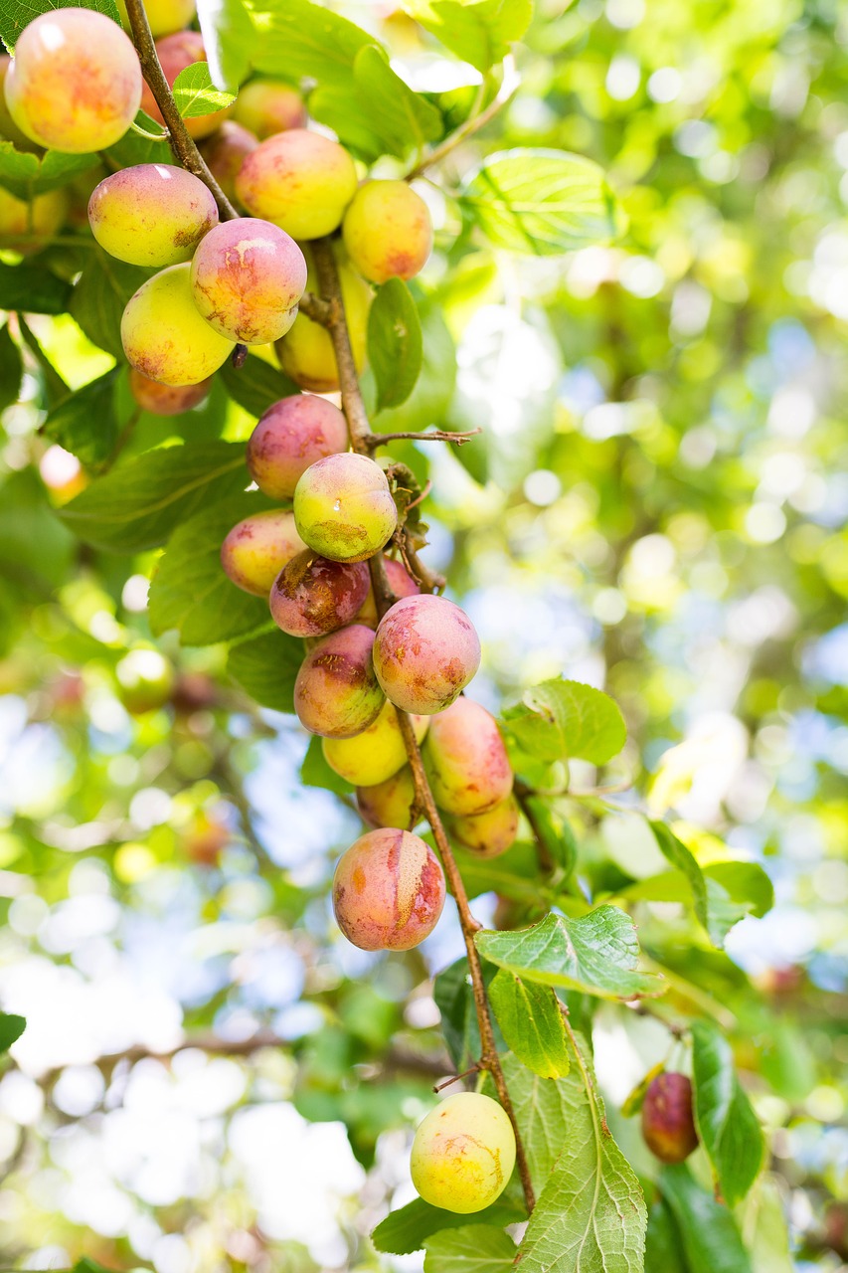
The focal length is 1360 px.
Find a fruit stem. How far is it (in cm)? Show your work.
Location: (404, 719)
Opposite edges: (320, 246), (526, 1200)
Apparent size = sqrt((526 - 320)**2 + (1200 - 246)**2) = 976 px
Real size ~ 29.3 cm
Distance = focal length * real size / apparent size = 1360 * 29.3 / 976 = 40.8 cm
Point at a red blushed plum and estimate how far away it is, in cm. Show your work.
Location: (152, 214)
Opposite edges: (88, 215), (217, 213)
Apparent size = sqrt((217 - 88)**2 + (215 - 213)**2) = 129 px
Real size ~ 3.4 cm
Distance = focal length * real size / apparent size = 1360 * 3.4 / 129 = 35.8 cm
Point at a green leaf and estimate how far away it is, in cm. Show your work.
Location: (154, 494)
Opposite edges: (71, 530), (244, 454)
Apparent size = sqrt((244 - 71)**2 + (530 - 454)**2) = 189 px
Real size ~ 6.6 cm
Distance = focal length * real size / apparent size = 1360 * 6.6 / 189 = 47.5 cm
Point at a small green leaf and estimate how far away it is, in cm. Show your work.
Location: (725, 1114)
Opposite edges: (703, 1021), (743, 1196)
Apparent size = sqrt((743 - 703)**2 + (1196 - 1021)**2) = 180 px
Real size ~ 6.3 cm
Distance = focal length * real size / apparent size = 1360 * 6.3 / 180 = 47.6 cm
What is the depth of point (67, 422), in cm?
50.4
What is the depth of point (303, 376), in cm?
45.9
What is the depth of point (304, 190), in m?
0.43
